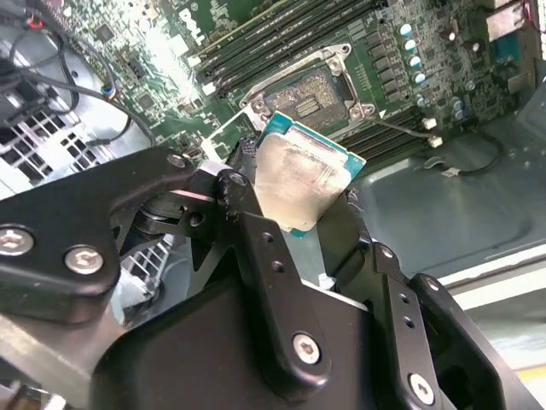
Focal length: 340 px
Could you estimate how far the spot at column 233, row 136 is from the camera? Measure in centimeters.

The spot at column 233, row 136 appears at a camera distance of 31.3 centimeters.

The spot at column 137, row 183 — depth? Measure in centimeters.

The spot at column 137, row 183 sits 8.6 centimeters from the camera.

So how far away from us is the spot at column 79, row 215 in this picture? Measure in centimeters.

The estimated depth of the spot at column 79, row 215 from the camera is 6.8 centimeters.

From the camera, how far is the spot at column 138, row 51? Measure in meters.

From the lens, the spot at column 138, row 51 is about 0.271 meters away.

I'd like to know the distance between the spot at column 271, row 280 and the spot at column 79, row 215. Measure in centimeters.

Between the spot at column 271, row 280 and the spot at column 79, row 215, the distance is 4.2 centimeters.

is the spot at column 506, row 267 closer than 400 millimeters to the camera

Yes.

